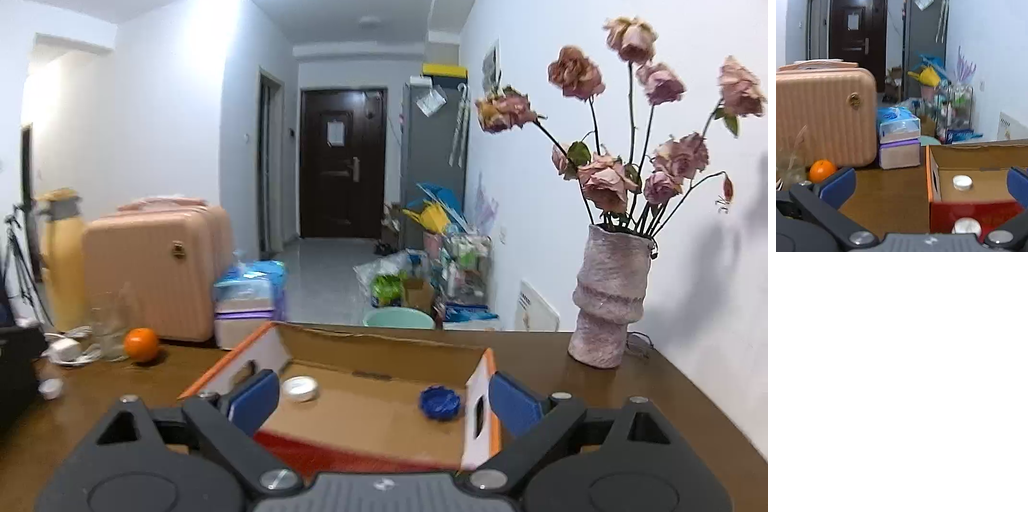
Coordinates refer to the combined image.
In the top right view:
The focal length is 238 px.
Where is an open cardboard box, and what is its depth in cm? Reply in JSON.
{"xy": [997, 153], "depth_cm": 57.7}
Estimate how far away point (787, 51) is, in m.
2.31
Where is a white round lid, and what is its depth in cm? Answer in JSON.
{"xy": [961, 181], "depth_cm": 50.2}
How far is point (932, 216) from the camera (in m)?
0.36
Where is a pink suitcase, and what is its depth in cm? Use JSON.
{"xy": [816, 117], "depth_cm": 48.7}
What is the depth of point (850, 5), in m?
4.21
